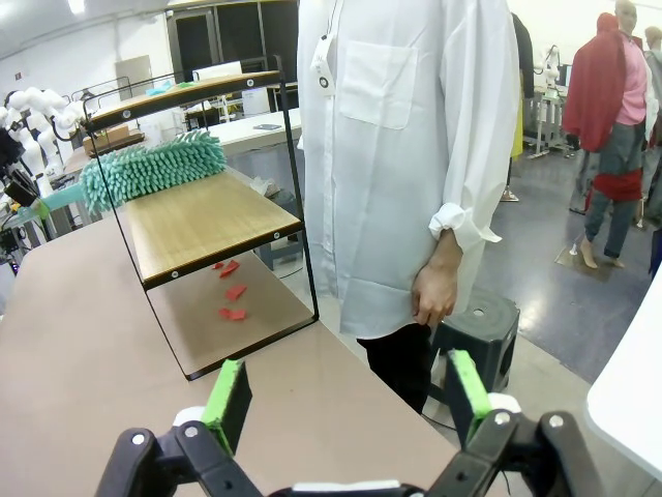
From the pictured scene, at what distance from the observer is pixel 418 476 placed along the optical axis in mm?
319

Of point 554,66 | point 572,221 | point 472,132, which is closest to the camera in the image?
point 472,132

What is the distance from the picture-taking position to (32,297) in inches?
26.00

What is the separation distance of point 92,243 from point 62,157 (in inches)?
85.44

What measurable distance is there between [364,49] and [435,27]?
0.396 feet

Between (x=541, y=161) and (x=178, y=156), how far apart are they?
4165 millimetres

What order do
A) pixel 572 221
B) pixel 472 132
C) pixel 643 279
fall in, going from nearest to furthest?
pixel 472 132 → pixel 643 279 → pixel 572 221

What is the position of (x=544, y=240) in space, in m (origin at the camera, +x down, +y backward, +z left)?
(-0.116, -2.240, -1.440)

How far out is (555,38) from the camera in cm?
330.6

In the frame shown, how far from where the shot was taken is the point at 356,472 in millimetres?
331

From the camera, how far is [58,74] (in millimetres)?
4146

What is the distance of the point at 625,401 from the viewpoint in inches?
12.98

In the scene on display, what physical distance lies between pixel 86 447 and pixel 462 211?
609 millimetres

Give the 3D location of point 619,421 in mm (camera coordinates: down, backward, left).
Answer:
(191, -309, -335)

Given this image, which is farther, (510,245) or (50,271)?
(510,245)

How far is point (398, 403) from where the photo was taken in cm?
40.2

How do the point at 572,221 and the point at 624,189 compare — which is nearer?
the point at 624,189

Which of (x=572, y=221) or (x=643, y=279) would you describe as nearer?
(x=643, y=279)

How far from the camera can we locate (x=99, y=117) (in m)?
0.282

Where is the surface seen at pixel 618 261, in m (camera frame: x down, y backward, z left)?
(0.023, -1.919, -1.864)

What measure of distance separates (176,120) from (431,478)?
5.600 meters

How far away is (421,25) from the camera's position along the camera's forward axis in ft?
1.479

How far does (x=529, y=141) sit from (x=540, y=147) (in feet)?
0.683
